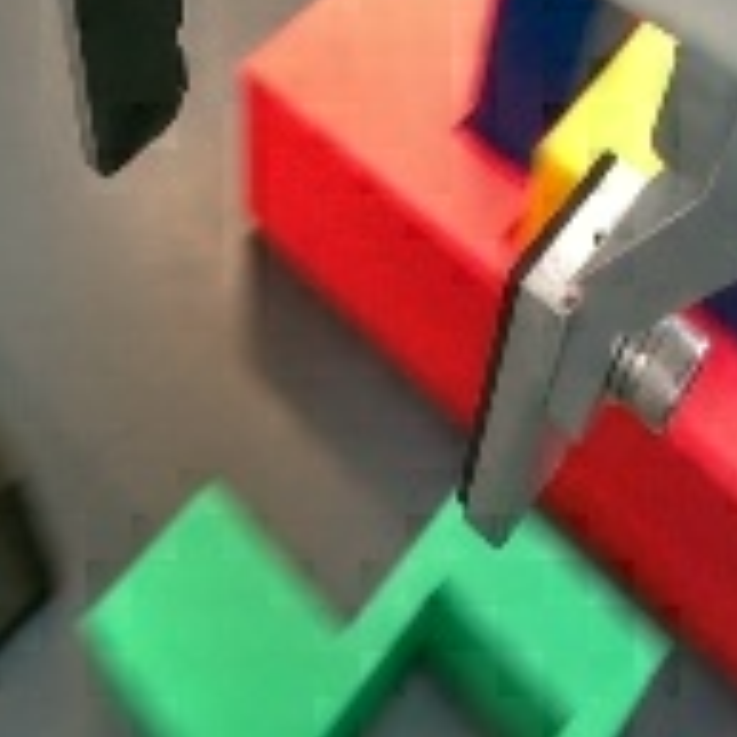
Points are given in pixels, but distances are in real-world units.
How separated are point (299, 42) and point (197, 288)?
0.235 feet

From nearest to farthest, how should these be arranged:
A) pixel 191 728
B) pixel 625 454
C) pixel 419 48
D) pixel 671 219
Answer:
pixel 671 219 < pixel 191 728 < pixel 625 454 < pixel 419 48

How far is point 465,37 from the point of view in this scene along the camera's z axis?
306mm

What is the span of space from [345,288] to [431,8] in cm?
7.6

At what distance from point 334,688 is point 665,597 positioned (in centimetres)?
10.6

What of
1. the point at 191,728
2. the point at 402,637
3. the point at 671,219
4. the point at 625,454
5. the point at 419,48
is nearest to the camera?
the point at 671,219

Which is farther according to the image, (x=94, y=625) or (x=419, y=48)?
(x=419, y=48)

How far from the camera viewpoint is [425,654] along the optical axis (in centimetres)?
25.7

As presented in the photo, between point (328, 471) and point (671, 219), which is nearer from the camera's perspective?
point (671, 219)

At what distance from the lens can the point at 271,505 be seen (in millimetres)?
276

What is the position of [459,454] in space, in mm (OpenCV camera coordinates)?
(29, 21, 292)

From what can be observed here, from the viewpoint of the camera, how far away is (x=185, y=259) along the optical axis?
32.1cm

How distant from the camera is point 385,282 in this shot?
291mm

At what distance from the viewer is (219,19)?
1.272 ft

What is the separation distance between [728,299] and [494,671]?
9.6cm

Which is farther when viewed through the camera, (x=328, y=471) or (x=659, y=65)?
(x=328, y=471)

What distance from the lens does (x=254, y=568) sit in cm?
23.2

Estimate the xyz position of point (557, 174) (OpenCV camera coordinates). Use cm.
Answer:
(4.9, -3.8, 24.6)

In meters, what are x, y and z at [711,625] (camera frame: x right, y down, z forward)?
(0.095, 0.055, 0.259)

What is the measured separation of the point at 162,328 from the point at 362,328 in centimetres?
6.9

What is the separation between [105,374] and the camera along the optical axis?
0.29 meters

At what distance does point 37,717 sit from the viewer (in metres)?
0.23

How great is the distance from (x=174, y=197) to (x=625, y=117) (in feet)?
0.54
